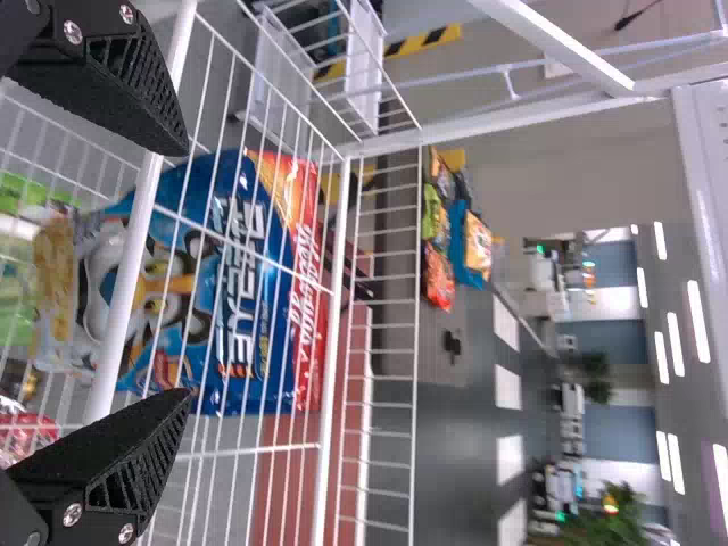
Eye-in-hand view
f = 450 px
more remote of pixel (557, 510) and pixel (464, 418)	pixel (557, 510)
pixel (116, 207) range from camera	0.48 meters
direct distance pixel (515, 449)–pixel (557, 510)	1.65 meters
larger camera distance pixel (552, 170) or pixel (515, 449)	pixel (515, 449)
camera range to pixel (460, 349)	1.58 meters
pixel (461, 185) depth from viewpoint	1.60 meters
